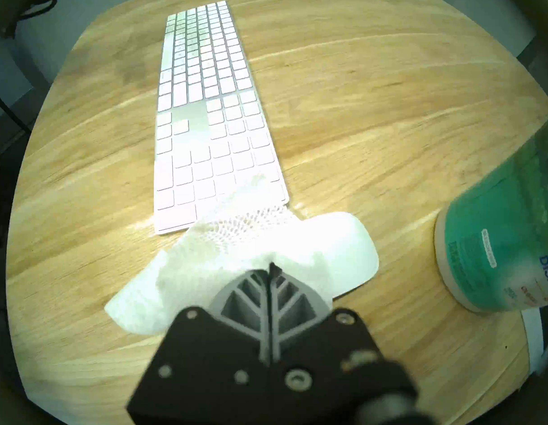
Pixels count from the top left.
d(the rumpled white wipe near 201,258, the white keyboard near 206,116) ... 0.150 metres
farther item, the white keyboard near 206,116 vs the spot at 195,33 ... the spot at 195,33
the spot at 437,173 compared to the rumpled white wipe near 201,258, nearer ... the rumpled white wipe near 201,258
